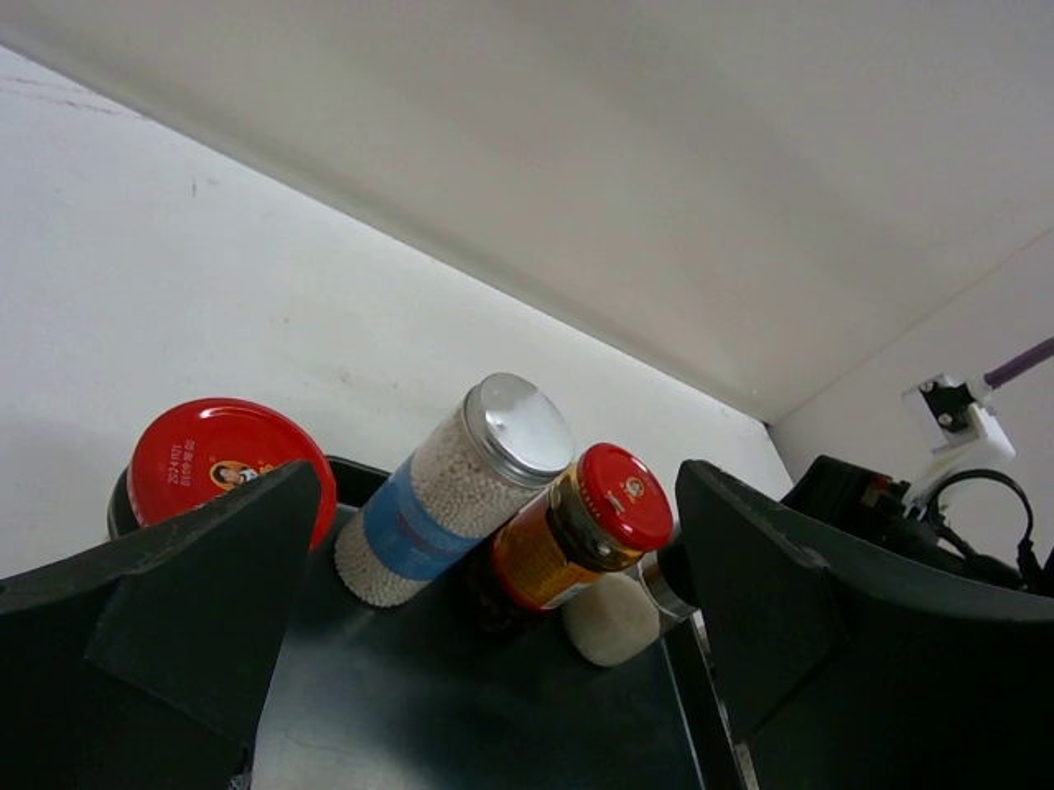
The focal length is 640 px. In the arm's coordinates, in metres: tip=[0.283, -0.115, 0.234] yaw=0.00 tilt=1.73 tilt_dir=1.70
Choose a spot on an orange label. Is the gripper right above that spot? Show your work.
Orange label: at (536, 571)
Where the gripper would land: (176, 776)
Error right in the picture ≈ 0.132 m
Error up in the picture ≈ 0.117 m
Picture right, in the arm's axes = (cos(yaw), sin(yaw)) = (cos(0.00), sin(0.00)) = (1.000, 0.000)
Picture up, in the arm's axes = (-sin(yaw), cos(yaw)) = (0.000, 1.000)
Move = error right · picture right + error up · picture up = 0.132 · (1.000, 0.000) + 0.117 · (0.000, 1.000) = (0.132, 0.117) m
New position = tip + move = (0.283, -0.115) + (0.132, 0.117) = (0.415, 0.002) m
Distance to move = √(0.132² + 0.117²) = 0.176 m
Lined up (within 0.02 m)? 0.176 ≥ 0.02, so no
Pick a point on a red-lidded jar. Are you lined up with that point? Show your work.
Red-lidded jar: at (605, 514)
Where the gripper would land: (176, 776)
Error right in the picture ≈ 0.127 m
Error up in the picture ≈ 0.115 m
Picture right, in the arm's axes = (cos(yaw), sin(yaw)) = (cos(0.00), sin(0.00)) = (1.000, 0.000)
Picture up, in the arm's axes = (-sin(yaw), cos(yaw)) = (0.000, 1.000)
Move = error right · picture right + error up · picture up = 0.127 · (1.000, 0.000) + 0.115 · (0.000, 1.000) = (0.127, 0.115) m
New position = tip + move = (0.283, -0.115) + (0.127, 0.115) = (0.410, 0.000) m
Distance to move = √(0.127² + 0.115²) = 0.171 m
Lined up (within 0.02 m)? 0.171 ≥ 0.02, so no
